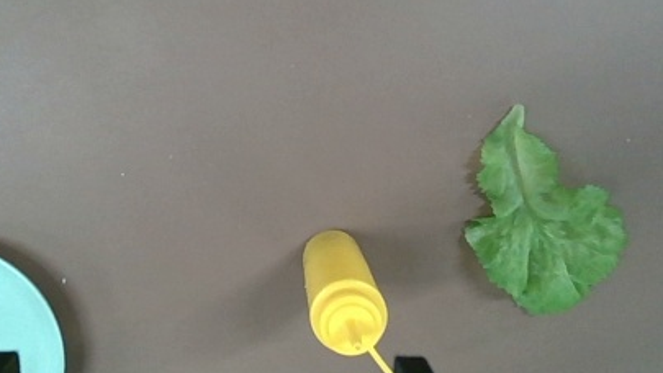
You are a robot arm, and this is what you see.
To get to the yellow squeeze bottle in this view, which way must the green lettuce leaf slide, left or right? Left
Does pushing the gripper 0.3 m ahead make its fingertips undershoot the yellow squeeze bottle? No
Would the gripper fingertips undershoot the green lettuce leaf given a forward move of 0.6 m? No
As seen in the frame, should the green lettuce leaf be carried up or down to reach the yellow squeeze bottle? Down
